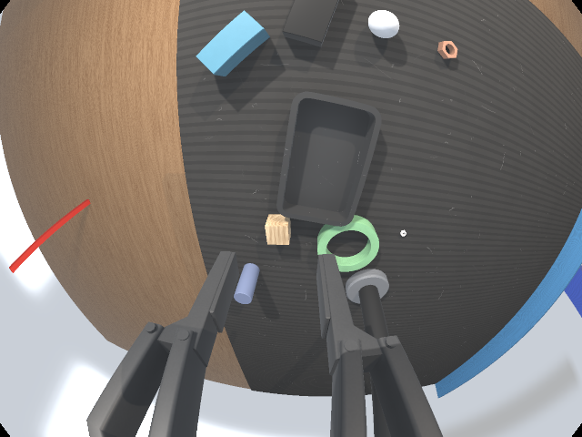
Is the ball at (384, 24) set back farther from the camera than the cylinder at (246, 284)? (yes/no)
No
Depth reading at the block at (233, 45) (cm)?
19.6 centimetres
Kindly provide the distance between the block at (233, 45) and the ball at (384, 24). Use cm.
17.9 centimetres
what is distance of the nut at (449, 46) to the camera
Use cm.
18.7 centimetres
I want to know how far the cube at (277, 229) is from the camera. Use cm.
33.2 centimetres
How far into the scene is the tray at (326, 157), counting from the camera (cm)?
30.1 centimetres
